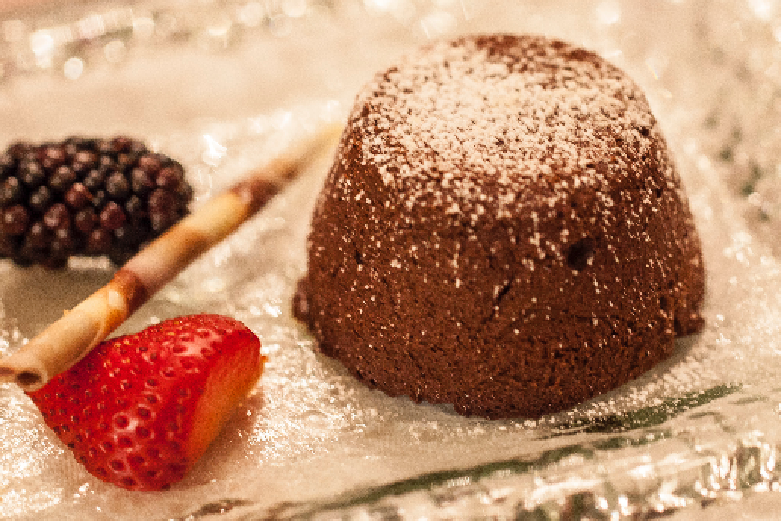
What would you say the width of the sliced strawberry at 152,399 is, in inches?
Approx. 0.9 inches
Does the chocolate lava cake at 500,232 fit in 2 inches of space side to side? True or false?
False
Could you tell me how far apart the sliced strawberry at 152,399 and the blackberry at 79,200 really are, in inches?
Approx. 2.1 inches
The blackberry at 79,200 — depth, in inches?
Approx. 11.7 inches
